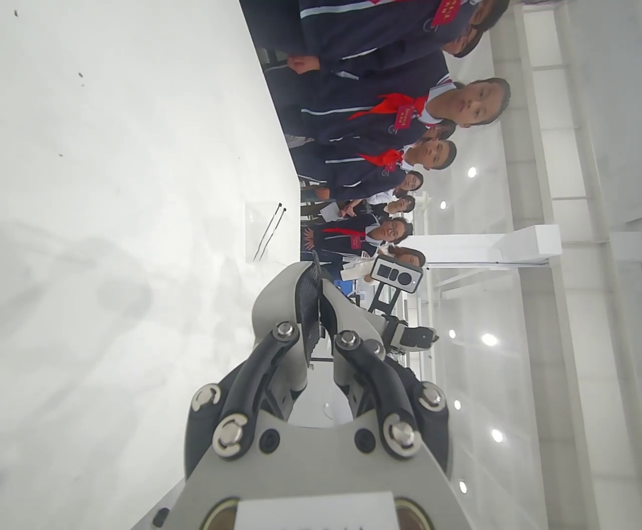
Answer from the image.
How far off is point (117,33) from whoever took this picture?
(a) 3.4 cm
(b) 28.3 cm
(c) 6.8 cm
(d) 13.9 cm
(d)
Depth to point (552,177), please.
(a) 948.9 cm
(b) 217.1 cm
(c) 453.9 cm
(b)
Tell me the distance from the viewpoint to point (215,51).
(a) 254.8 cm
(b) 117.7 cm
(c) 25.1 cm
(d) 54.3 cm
(c)
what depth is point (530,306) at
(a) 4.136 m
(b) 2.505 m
(b)
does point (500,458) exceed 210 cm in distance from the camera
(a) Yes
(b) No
(a)
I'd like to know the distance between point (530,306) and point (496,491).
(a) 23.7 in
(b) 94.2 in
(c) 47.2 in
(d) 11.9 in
(b)
